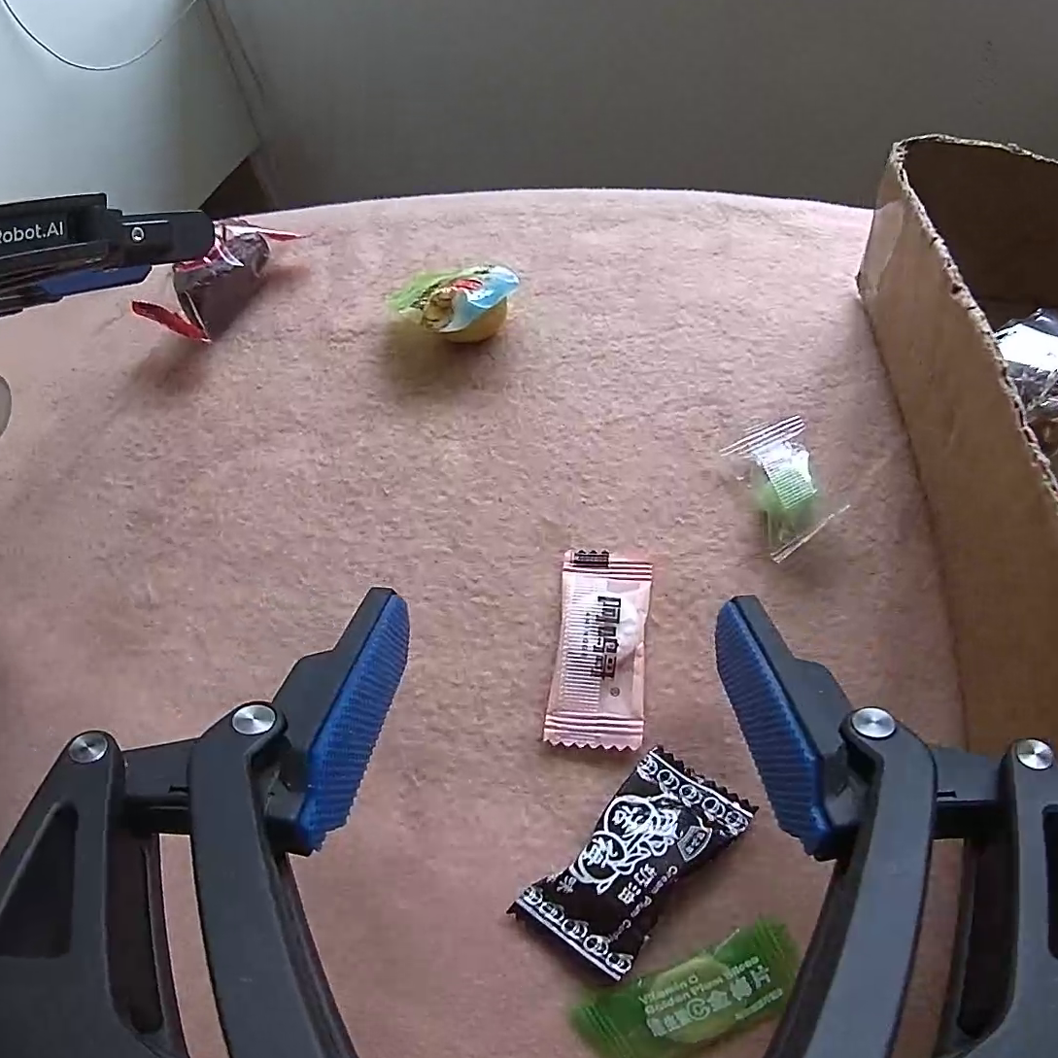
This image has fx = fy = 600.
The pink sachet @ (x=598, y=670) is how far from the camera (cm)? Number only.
13.1
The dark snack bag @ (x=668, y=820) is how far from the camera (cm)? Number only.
10.6
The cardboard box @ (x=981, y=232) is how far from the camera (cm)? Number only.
16.2
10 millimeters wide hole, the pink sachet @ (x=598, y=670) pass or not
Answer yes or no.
No.
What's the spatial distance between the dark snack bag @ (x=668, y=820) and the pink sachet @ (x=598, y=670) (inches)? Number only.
1.5
